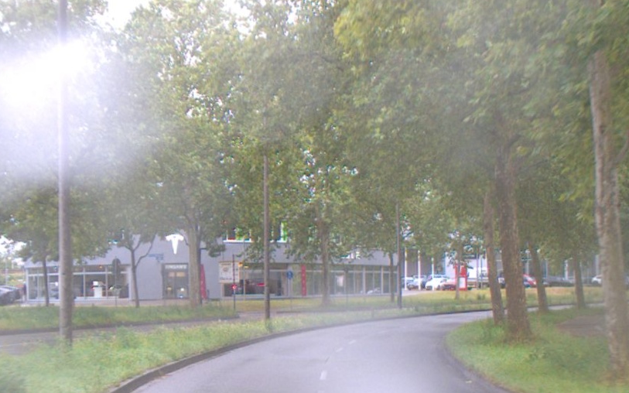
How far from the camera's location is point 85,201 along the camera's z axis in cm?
5917

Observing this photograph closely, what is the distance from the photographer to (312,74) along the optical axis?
112ft

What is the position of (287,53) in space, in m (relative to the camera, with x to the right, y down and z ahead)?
(-0.75, -3.64, 33.87)

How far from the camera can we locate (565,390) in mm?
18830

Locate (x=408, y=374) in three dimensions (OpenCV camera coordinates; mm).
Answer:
(2031, 3684, 27301)

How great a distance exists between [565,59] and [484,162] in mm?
14773

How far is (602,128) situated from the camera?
21669mm

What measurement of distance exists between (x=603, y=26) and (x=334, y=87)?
1708 centimetres

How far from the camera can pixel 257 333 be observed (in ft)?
140

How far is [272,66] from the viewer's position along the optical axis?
111 feet

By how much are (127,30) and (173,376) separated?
30.4m

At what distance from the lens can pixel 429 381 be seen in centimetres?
2482

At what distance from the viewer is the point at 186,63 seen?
2738 inches

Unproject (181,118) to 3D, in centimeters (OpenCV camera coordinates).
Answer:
(-612, -342, 5747)

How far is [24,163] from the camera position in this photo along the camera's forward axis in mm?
41747
